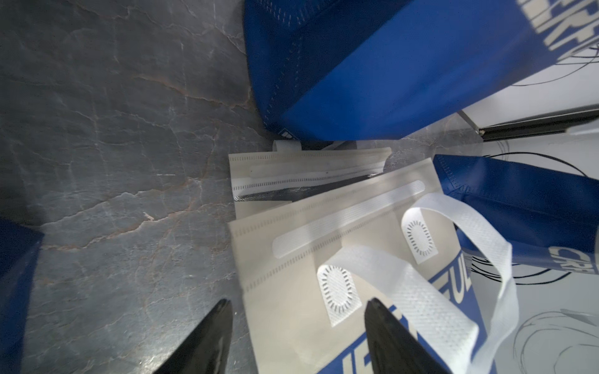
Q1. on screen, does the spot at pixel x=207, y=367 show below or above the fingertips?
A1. The spot at pixel x=207, y=367 appears below the fingertips in the photo.

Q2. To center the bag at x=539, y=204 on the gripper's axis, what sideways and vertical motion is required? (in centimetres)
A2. Shift 30.4 cm right and 4.6 cm down.

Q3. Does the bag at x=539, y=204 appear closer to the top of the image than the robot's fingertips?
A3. Yes.

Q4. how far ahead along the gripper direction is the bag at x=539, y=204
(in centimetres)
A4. The bag at x=539, y=204: 16.3 cm.

